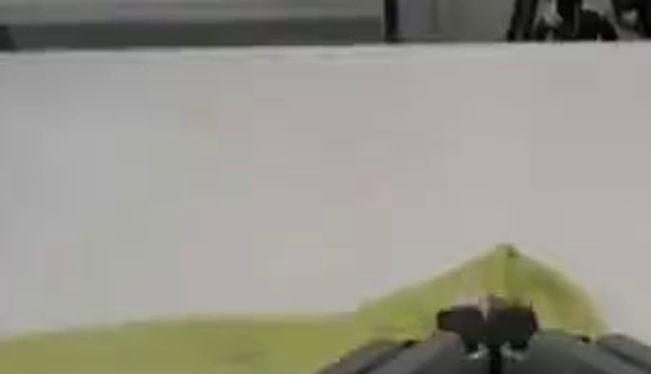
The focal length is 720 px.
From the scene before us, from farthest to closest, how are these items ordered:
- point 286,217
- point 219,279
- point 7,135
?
1. point 7,135
2. point 286,217
3. point 219,279

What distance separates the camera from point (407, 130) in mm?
473

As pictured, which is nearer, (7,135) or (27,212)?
(27,212)

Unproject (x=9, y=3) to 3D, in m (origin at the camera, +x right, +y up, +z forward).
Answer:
(-0.464, 0.278, 1.180)

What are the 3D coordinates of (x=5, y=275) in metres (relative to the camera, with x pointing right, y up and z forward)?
(-0.150, -0.042, 0.380)

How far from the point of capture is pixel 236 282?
34.8cm

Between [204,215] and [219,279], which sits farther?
[204,215]

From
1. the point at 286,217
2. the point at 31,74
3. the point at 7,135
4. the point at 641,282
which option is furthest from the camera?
the point at 31,74

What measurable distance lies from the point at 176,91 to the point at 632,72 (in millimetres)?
352

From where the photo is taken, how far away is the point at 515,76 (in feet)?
1.757

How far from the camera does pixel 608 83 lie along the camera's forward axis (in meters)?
0.507

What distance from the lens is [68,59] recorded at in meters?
0.680

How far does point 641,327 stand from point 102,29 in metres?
1.379

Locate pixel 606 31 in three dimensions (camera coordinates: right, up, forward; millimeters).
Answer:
(431, 240, 1041)

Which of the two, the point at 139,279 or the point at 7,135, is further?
the point at 7,135

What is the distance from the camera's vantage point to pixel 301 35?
135.8 centimetres

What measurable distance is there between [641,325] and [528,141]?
0.182 metres

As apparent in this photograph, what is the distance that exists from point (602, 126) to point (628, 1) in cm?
73.2

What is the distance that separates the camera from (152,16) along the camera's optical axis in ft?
3.677

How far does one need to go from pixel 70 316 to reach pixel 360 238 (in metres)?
0.133

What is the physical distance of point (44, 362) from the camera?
0.308 meters

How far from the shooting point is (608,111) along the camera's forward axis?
0.464 metres

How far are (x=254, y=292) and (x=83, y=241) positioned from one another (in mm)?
111
